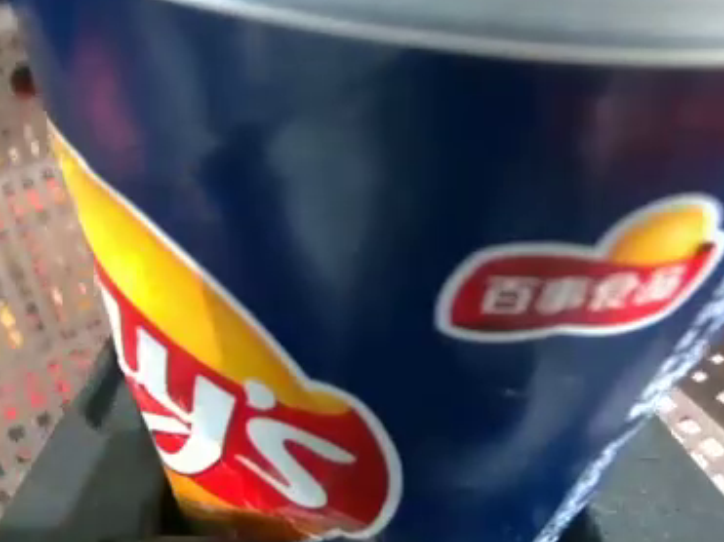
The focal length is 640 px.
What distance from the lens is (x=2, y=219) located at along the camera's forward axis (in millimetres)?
304

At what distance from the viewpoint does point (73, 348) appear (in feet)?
0.875

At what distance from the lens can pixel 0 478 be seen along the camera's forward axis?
0.230 m

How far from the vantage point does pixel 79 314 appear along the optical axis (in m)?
0.277
